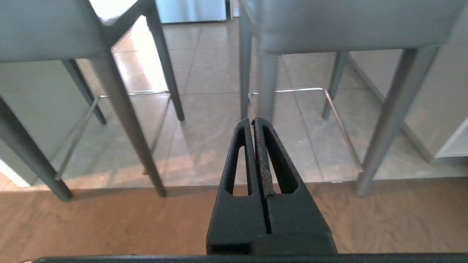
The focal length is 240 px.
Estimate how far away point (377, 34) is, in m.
0.44
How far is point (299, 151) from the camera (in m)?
0.97
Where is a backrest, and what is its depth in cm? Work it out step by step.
Location: (299, 26)
Endpoints: (253, 27), (452, 27)
Span in the image = 452 - 253 = 199 px
True span: about 36.5 cm
Distance from the camera = focal length * true span / span in the image = 240 * 36.5 / 199 = 44.0 cm
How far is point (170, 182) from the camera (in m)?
0.88
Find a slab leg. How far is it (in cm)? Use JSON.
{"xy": [416, 59], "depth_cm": 48.2}
